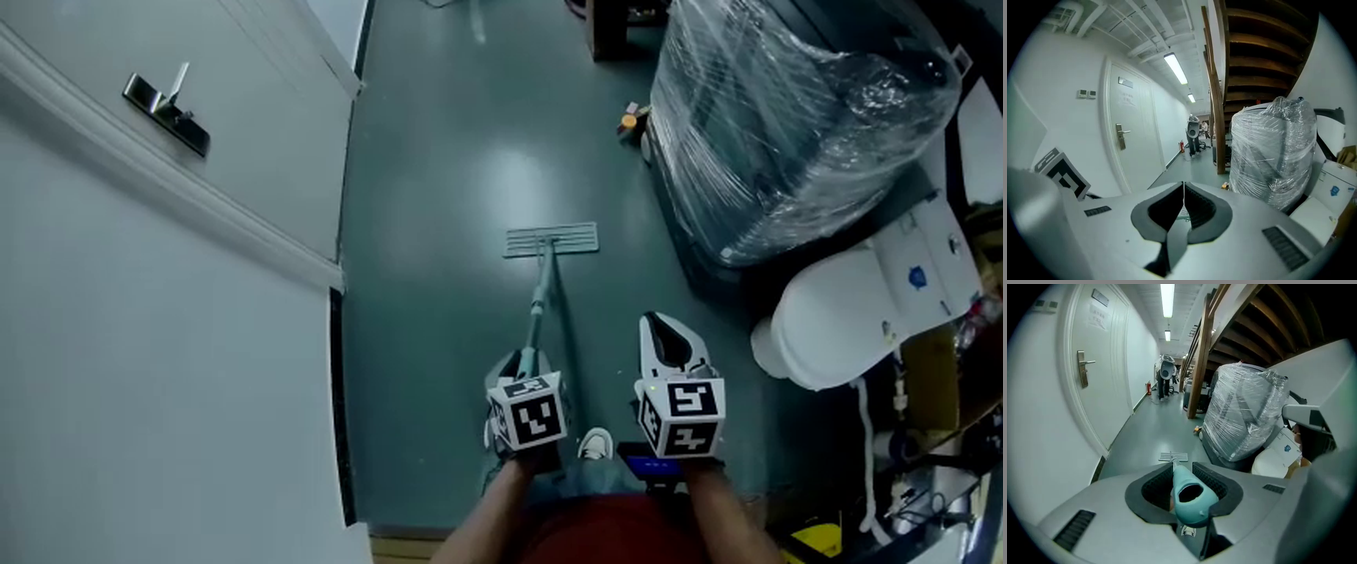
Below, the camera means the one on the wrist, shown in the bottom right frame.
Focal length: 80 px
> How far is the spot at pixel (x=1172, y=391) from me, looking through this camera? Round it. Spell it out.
Three hundred sixty centimetres.
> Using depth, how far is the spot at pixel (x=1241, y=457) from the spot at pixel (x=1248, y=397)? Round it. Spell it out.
Sixty-seven centimetres.
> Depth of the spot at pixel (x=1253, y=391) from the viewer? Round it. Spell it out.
Fifty-four centimetres.
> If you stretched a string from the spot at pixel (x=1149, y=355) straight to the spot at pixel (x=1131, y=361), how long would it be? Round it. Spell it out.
One hundred eighty centimetres.
